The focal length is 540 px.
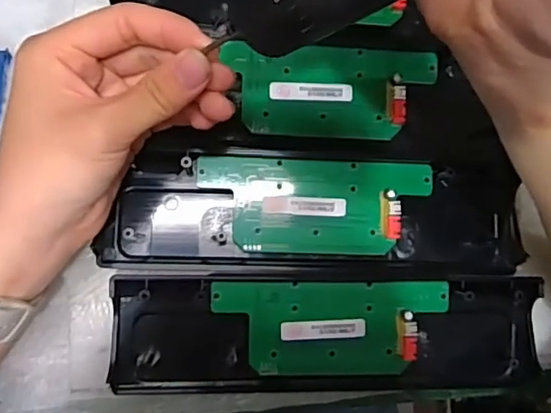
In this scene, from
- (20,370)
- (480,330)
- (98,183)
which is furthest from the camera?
(480,330)

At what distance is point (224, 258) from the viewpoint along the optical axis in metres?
0.316

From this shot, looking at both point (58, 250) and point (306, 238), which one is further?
point (306, 238)

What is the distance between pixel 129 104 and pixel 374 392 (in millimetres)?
221

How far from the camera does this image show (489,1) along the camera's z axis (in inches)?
5.97

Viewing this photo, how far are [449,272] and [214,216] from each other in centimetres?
14.7

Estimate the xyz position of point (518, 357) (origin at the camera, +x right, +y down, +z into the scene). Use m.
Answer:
(0.147, 0.091, 0.327)

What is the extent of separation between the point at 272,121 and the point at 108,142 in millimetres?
117

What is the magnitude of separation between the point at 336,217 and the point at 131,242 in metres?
0.119

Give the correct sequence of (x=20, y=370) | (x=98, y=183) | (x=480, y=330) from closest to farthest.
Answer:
(x=98, y=183)
(x=20, y=370)
(x=480, y=330)

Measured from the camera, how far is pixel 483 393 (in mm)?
338

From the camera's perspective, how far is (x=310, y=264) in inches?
12.63

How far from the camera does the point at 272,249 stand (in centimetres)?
31.3

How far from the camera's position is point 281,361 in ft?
1.011

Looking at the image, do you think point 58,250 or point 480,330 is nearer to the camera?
point 58,250

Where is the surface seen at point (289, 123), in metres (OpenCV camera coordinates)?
(0.008, -0.048, 0.318)

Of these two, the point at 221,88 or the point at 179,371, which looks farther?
the point at 179,371

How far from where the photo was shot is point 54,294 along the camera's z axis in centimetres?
30.7

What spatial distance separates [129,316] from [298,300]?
0.316 feet

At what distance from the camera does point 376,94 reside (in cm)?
32.3

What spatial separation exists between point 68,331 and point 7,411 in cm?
5.5

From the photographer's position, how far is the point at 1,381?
0.306 metres

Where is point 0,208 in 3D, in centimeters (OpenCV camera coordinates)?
(-11.6, 0.1, 22.9)
